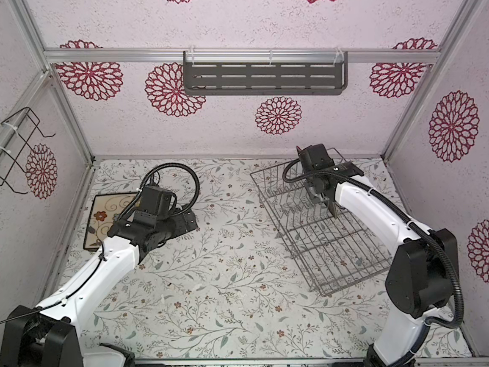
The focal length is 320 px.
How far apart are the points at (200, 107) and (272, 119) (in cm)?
26.3
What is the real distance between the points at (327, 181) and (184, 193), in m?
0.59
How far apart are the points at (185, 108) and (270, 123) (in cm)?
32.0
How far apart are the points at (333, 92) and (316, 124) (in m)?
0.23
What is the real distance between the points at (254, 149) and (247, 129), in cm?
9.9
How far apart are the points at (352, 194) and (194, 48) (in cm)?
63.4
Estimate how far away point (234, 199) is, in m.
1.11
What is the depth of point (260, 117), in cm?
115.2
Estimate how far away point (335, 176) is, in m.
0.64
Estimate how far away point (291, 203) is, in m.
1.10
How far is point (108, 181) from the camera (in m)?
1.17
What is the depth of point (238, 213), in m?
1.07
